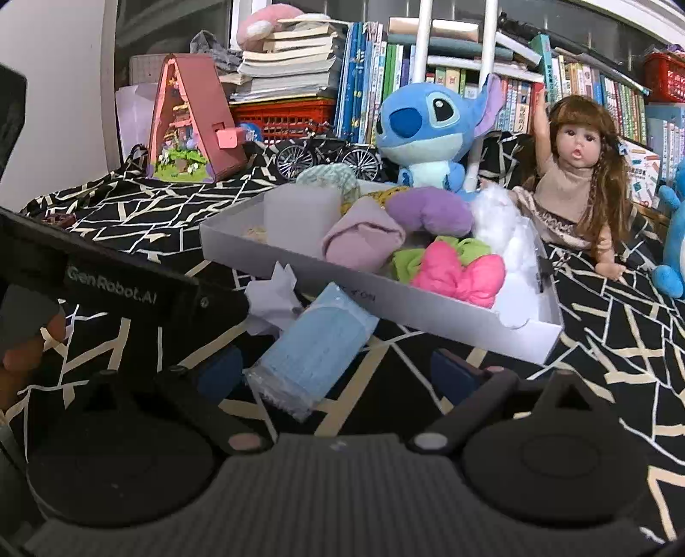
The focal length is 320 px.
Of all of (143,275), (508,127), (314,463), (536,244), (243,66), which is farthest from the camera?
(243,66)

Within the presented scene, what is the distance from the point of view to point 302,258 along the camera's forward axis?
0.231 m

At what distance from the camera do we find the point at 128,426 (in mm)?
57

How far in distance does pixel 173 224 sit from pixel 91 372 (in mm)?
239

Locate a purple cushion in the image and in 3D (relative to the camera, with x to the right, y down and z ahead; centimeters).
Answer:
(428, 210), at (7.8, -5.6, 26.8)

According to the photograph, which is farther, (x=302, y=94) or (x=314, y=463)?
(x=302, y=94)

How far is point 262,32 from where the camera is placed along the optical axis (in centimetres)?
48.4

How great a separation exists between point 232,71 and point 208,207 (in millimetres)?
446

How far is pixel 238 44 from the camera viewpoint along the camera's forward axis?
22.63 inches

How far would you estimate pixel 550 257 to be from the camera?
1.071ft

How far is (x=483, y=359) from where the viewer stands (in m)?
0.193

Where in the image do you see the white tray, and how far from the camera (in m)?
[449,317], 0.201 m

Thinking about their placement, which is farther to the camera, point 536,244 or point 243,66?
point 243,66

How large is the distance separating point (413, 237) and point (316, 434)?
18.7 cm

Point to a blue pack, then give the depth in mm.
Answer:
(316, 347), 179 mm

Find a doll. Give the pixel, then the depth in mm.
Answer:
(578, 171), 327 mm

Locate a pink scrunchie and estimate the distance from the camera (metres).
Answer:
(454, 274), 0.197 metres

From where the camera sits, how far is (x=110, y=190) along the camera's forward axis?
1.485 feet

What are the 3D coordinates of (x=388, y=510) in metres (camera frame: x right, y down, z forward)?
(0.008, 0.039, 0.042)

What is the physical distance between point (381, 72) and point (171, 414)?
571 mm

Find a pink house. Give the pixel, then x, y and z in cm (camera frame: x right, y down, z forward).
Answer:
(189, 119), at (-27.1, -27.9, 48.3)

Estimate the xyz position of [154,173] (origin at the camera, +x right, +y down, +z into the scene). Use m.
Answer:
(-0.373, -0.204, 0.545)

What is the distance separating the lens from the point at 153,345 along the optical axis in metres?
0.188
